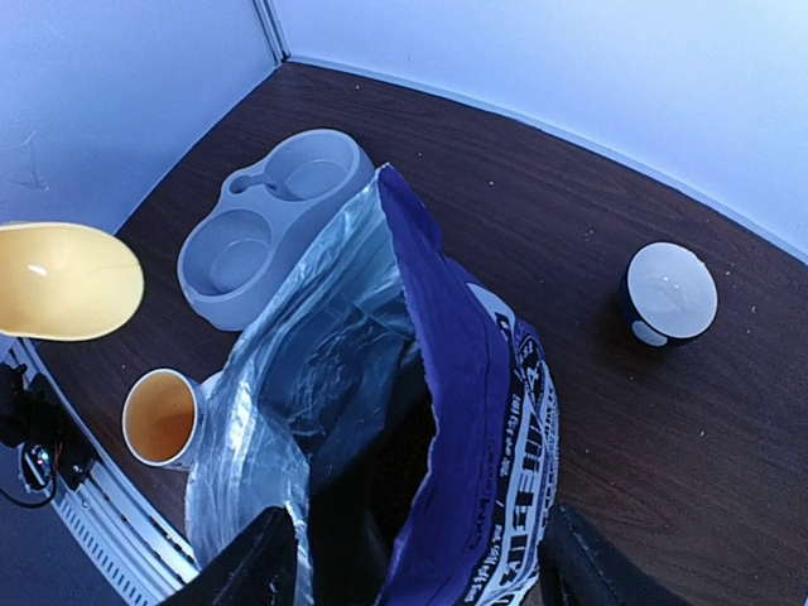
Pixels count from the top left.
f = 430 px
Q: How far are you from the yellow scoop? Measure from the fingertips. Report lengths in centimetres. Format: JSON
A: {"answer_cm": 19.3}
